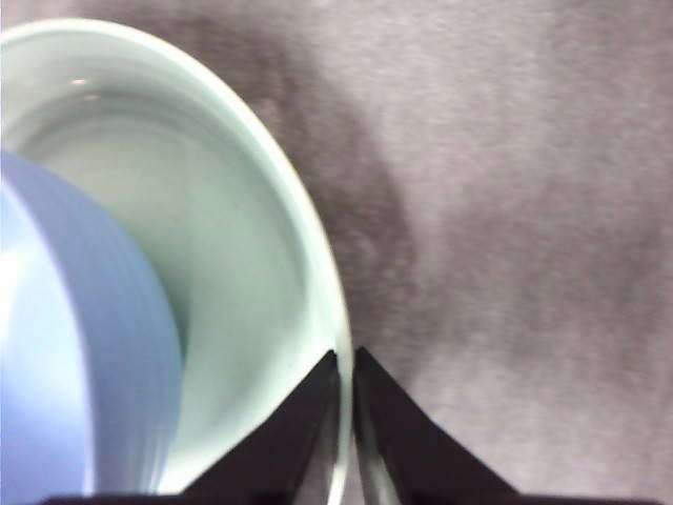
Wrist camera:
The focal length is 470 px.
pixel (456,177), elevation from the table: 0.0 in
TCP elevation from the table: 0.7 in
